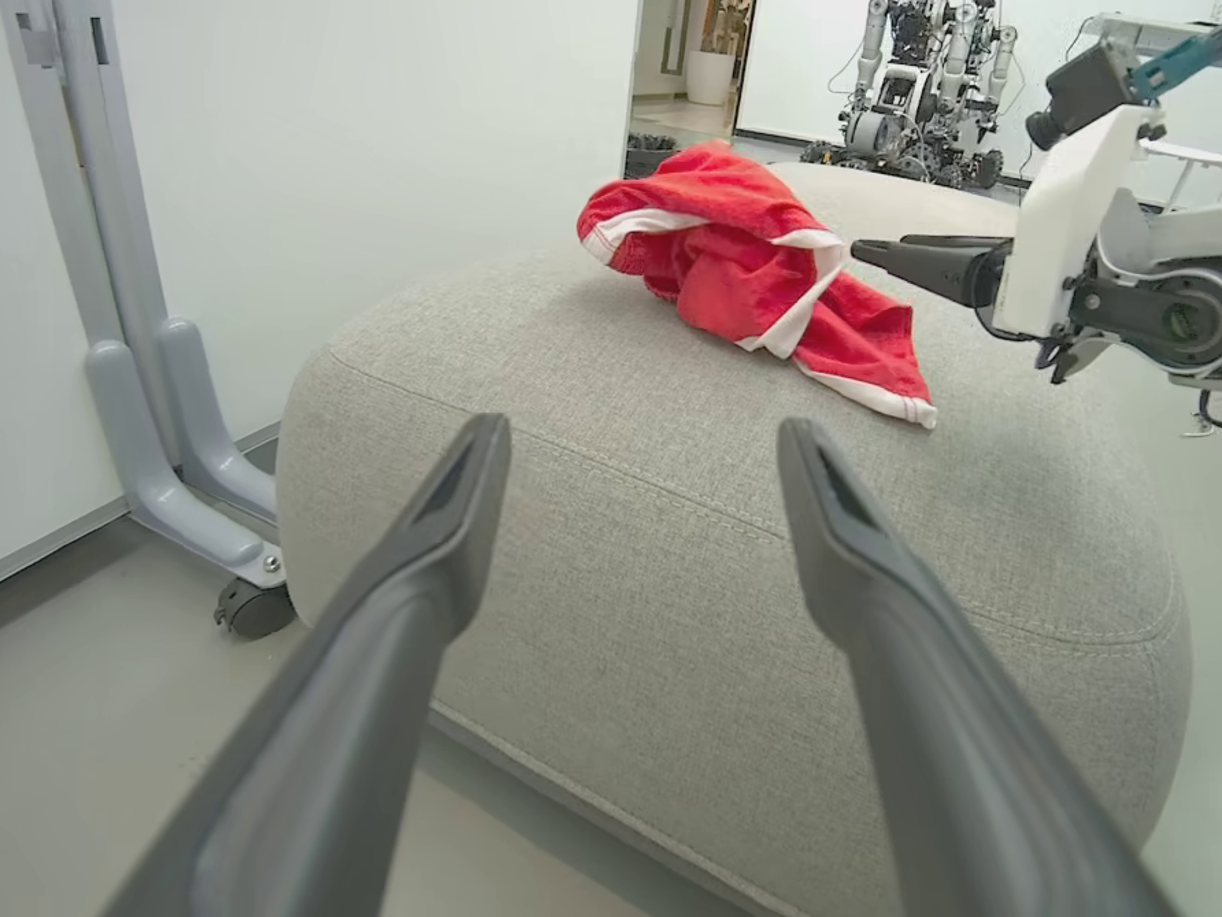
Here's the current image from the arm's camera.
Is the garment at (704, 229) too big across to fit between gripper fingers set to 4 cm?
Yep
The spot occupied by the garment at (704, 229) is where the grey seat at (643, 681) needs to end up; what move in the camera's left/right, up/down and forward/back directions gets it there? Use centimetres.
4 cm to the right, 25 cm up, 4 cm forward
